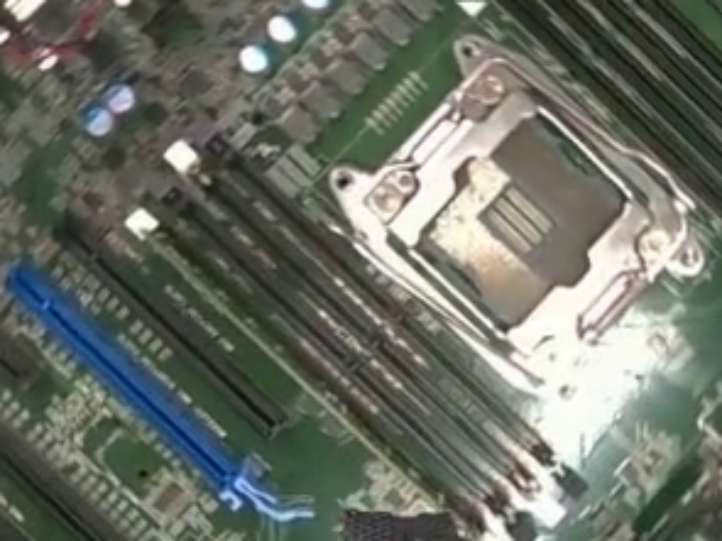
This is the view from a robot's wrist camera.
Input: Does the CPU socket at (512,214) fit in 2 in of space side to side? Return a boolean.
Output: False
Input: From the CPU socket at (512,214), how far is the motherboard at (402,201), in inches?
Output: Around 1.4 in
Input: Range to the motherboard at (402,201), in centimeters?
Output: Around 29.3 cm
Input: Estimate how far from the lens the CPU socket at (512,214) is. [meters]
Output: Around 0.298 m
